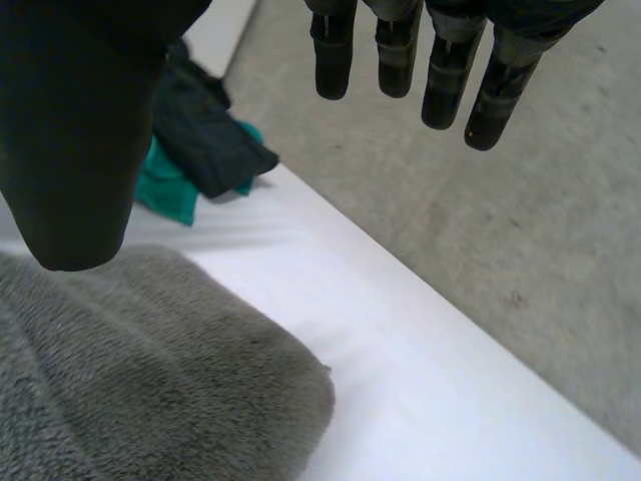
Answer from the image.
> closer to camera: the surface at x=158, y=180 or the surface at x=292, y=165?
surface at x=158, y=180
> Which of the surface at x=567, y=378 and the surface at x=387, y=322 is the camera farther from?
surface at x=567, y=378
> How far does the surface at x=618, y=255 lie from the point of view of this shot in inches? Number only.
21.4
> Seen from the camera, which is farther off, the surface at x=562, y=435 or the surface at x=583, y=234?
surface at x=583, y=234
